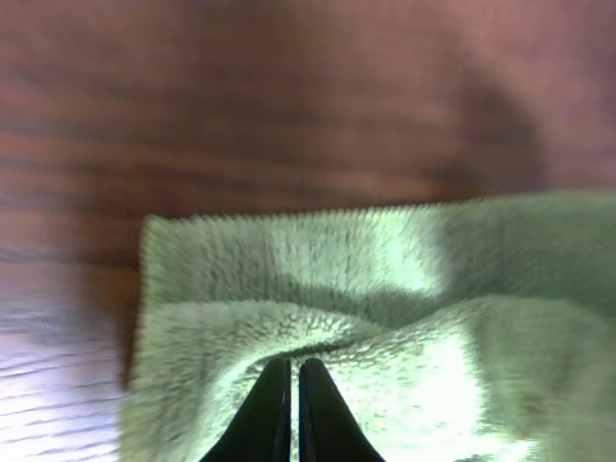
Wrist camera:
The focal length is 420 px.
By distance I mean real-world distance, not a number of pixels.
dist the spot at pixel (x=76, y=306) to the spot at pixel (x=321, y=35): 0.12m.
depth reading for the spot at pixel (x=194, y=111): 0.13m.
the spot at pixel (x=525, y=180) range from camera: 0.18m.
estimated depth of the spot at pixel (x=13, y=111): 0.11m.
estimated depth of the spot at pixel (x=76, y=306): 0.12m.
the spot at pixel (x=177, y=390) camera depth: 0.12m.
